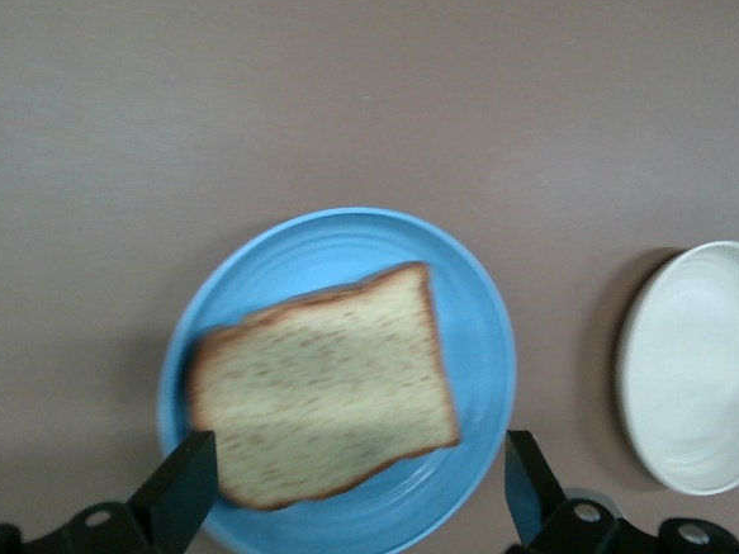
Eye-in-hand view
- Does the end effector have to travel left to line up with the slice?
= Yes
- Straight-line distance, gripper fingertips to the plate seen at x=706, y=364? Measure in m.
= 0.370
- Camera distance of the slice? Measure in m.
= 0.264
